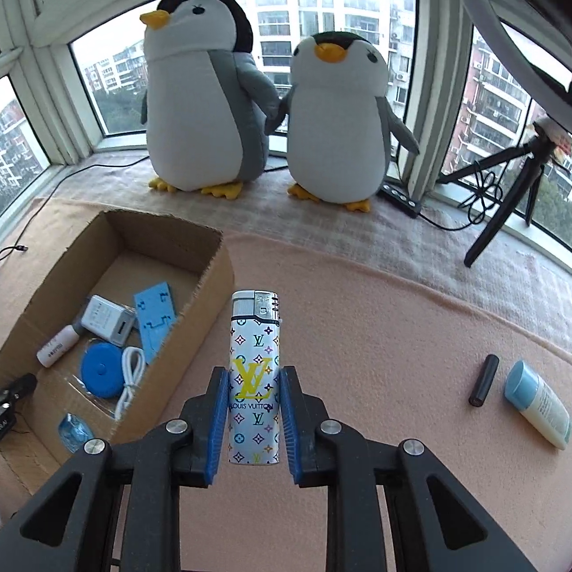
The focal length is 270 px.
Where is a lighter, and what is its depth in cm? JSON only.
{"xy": [253, 427], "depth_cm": 10.2}
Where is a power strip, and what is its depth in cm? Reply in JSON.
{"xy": [410, 207], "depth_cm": 29.7}
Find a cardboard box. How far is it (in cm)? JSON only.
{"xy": [120, 253], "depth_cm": 30.1}
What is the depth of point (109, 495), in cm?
5.1
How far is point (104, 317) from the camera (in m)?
0.229
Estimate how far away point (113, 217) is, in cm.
26.5
